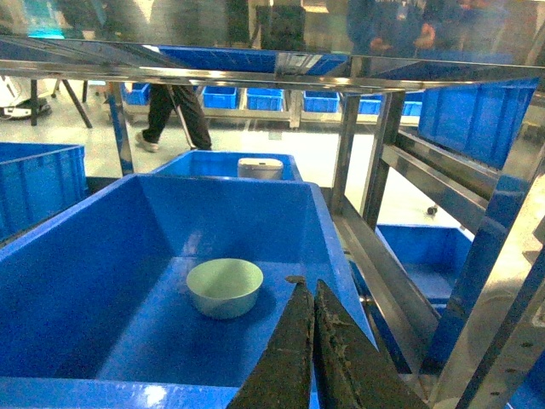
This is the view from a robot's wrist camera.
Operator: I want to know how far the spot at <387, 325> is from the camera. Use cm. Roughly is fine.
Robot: 55
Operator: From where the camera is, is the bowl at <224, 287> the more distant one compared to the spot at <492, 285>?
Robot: Yes.
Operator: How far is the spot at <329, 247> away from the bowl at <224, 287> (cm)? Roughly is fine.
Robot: 26
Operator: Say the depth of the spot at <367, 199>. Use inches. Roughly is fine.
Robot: 41
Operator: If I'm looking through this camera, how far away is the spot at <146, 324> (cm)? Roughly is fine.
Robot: 49
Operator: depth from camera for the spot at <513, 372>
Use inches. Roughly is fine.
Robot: 17
